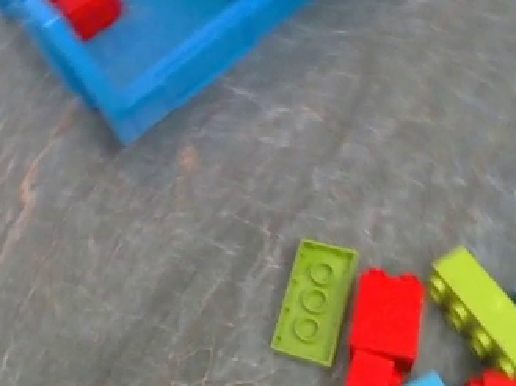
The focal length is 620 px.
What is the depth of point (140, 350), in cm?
34.8
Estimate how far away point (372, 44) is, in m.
0.427
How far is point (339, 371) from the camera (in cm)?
32.2
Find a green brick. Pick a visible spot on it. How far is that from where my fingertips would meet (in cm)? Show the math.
Where the fingertips would meet: pixel (213, 377), depth ≈ 9.4 cm
Green brick: pixel (323, 272), depth ≈ 34.2 cm
Forward = object depth - fingertip depth = 34.2 - 9.4 = 24.8 cm
Right of the fingertips ≈ 6.4 cm
Down from the fingertips ≈ 3.4 cm
Total distance = sqrt(forward^2 + right^2 + down^2) = sqrt(24.8^2 + 6.4^2 + 3.4^2) = 25.8 cm
